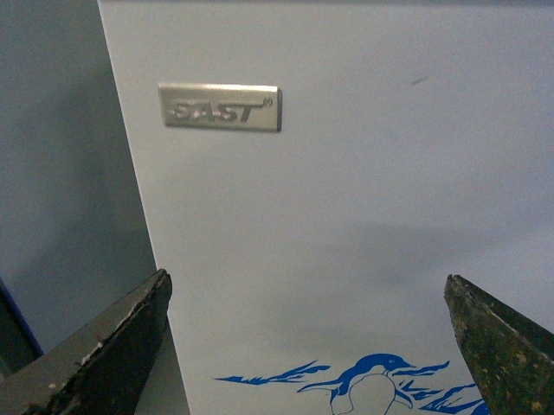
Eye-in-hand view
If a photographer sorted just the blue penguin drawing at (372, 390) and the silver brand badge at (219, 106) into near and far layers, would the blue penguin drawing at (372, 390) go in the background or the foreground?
the background
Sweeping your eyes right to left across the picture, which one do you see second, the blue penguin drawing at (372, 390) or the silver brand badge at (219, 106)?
the silver brand badge
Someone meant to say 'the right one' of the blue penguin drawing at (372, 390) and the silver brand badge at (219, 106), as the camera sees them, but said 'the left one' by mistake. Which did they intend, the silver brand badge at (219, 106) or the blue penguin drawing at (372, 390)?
the blue penguin drawing
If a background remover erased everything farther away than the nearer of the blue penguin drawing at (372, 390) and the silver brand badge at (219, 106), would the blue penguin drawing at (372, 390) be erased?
yes
